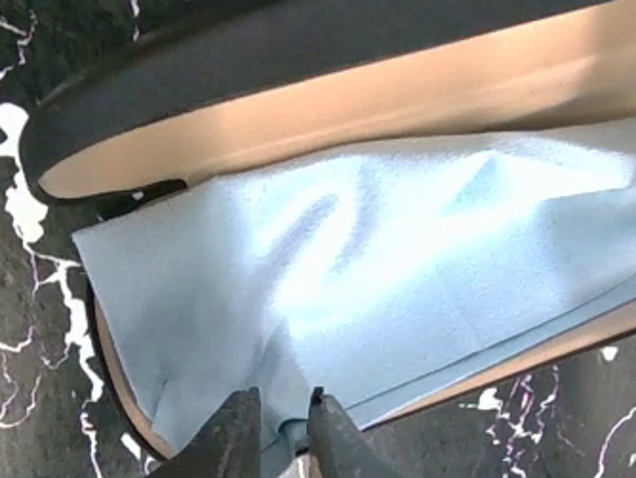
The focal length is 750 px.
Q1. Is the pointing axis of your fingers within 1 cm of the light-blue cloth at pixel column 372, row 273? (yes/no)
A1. No

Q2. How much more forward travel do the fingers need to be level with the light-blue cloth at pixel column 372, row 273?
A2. 2.6 cm

